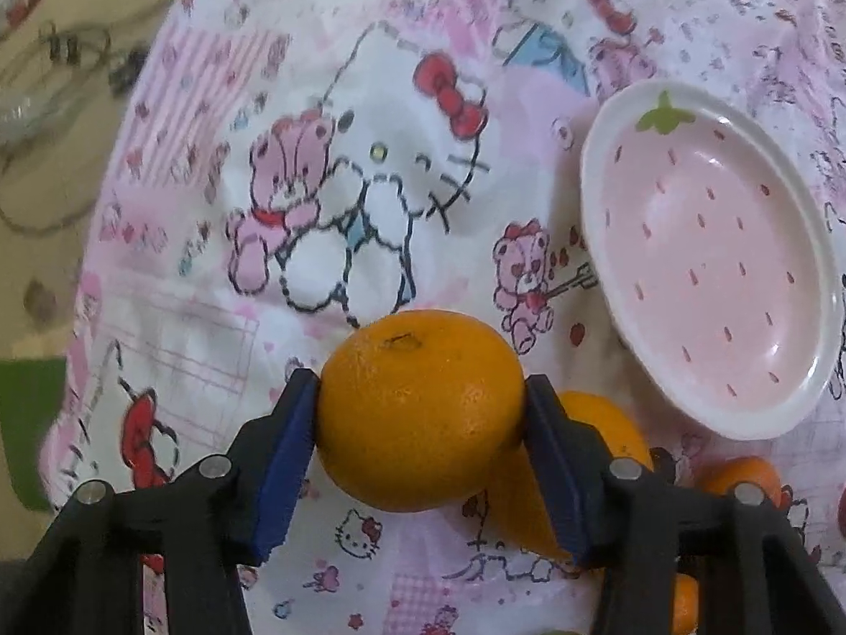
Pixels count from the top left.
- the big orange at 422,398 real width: 5 cm
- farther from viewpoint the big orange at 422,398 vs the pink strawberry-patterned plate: The pink strawberry-patterned plate
